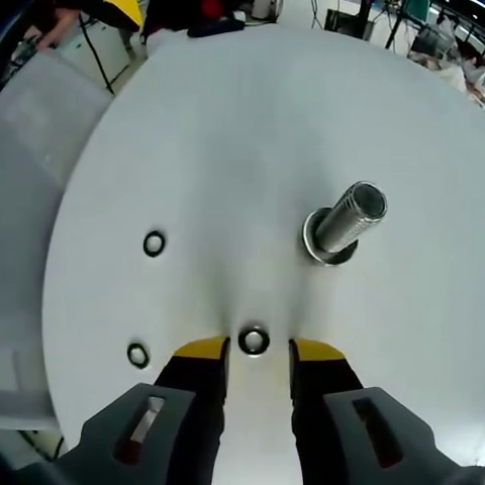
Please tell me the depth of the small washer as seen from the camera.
About 12.2 centimeters from the camera.
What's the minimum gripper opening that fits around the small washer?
Best guess: 1.8 centimeters.
